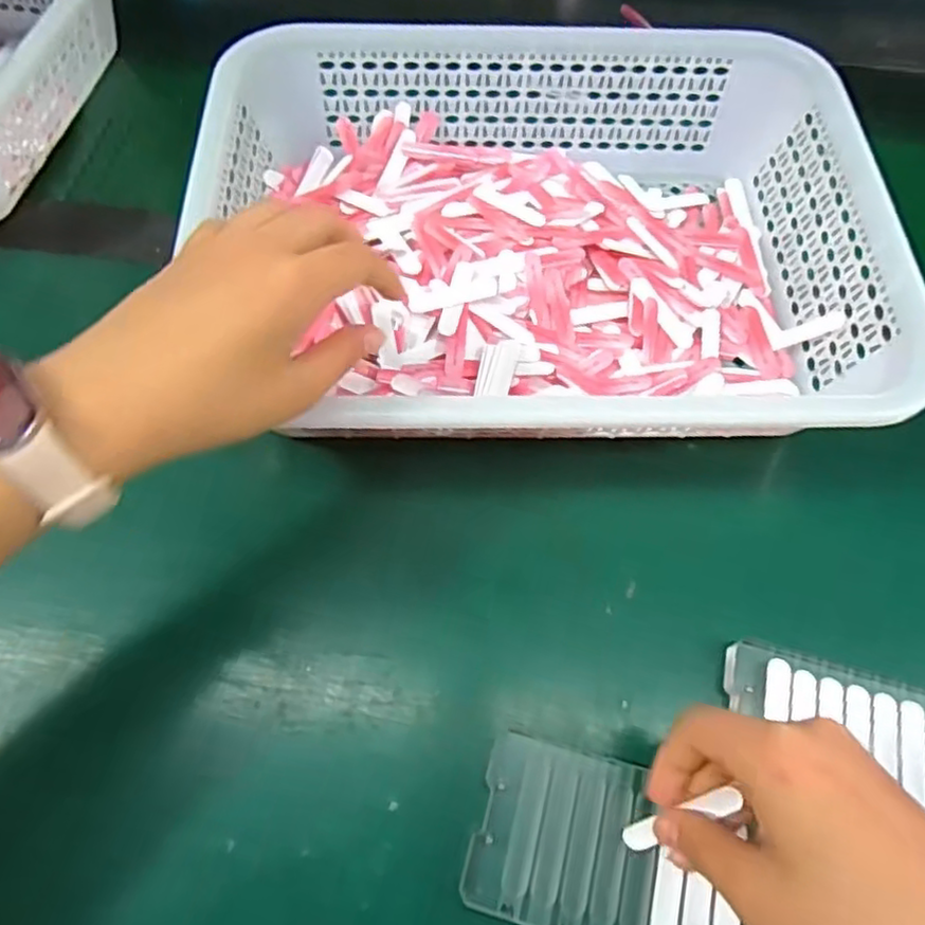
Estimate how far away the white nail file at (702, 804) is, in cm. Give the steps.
Edges: (622, 842), (742, 796)
Actual size ≈ 5.2 cm
Size in pixels = √((742 - 622)² + (842 - 796)²) = 129 px
Focal length ≈ 700 px
Distance from the camera = focal length · actual size / size in pixels = 700 · 5.2 / 129 = 28.2 cm
